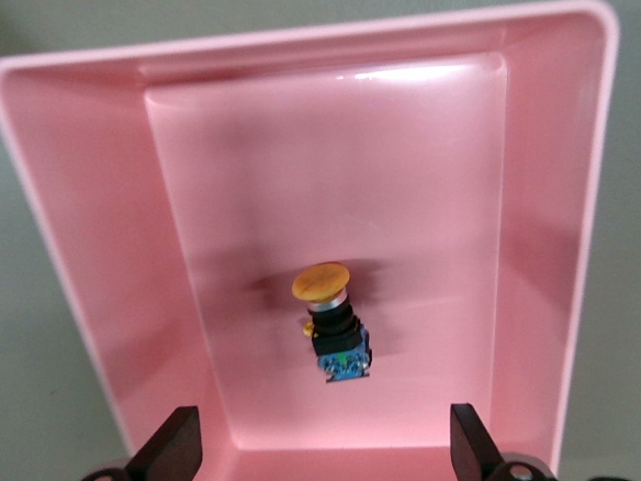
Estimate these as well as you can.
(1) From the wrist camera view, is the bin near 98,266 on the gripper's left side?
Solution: yes
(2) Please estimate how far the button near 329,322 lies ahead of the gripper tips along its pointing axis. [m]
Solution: 0.124 m
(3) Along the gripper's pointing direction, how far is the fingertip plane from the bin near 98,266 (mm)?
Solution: 72 mm
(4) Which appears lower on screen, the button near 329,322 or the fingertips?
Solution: the fingertips
